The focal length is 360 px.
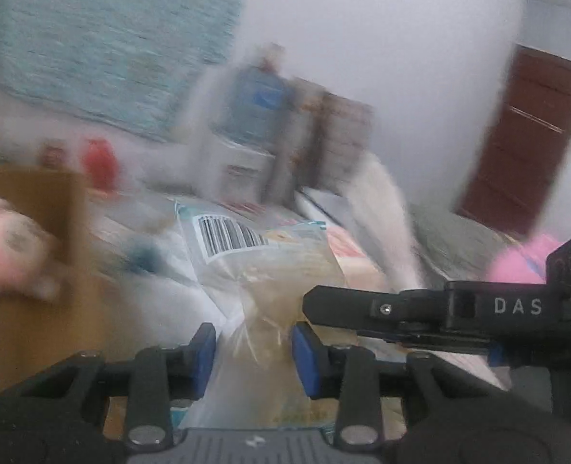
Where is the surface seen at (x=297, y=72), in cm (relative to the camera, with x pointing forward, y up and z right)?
(191.0, 91.1, 8.3)

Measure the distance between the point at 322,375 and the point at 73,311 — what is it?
33.7 cm

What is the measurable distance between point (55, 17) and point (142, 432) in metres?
1.96

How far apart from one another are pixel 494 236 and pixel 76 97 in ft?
6.28

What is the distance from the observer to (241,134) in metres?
1.81

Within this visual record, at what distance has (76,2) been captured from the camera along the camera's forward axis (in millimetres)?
1269

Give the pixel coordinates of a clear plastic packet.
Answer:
(251, 265)

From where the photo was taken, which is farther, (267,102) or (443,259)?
(267,102)

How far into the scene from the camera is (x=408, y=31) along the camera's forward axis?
2032mm

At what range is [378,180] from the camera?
74.5cm

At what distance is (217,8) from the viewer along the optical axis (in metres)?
1.60

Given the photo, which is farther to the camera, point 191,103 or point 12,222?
point 191,103

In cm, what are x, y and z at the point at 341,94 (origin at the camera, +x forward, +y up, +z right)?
(207.2, 84.1, 35.6)

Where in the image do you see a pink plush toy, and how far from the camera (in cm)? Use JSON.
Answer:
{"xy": [1, 251], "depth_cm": 28.7}

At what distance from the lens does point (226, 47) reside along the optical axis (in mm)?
1725

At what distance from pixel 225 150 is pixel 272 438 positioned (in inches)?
71.08

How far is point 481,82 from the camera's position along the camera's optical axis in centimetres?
250.0

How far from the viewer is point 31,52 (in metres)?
1.28

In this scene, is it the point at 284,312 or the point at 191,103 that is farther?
the point at 191,103

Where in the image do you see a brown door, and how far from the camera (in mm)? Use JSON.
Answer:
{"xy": [529, 135], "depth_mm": 2350}
